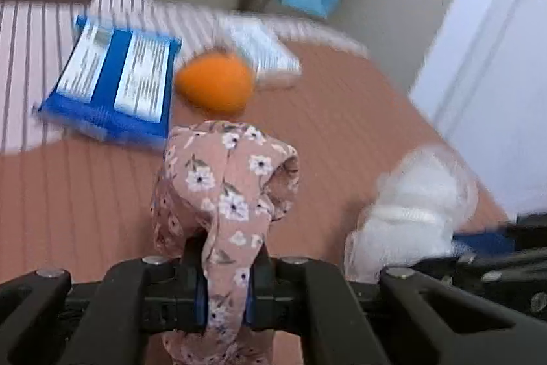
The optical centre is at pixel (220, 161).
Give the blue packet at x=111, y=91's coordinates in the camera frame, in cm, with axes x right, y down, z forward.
-6.8, -2.1, 30.2
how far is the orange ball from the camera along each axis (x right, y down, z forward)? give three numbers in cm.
-0.2, -3.0, 32.5
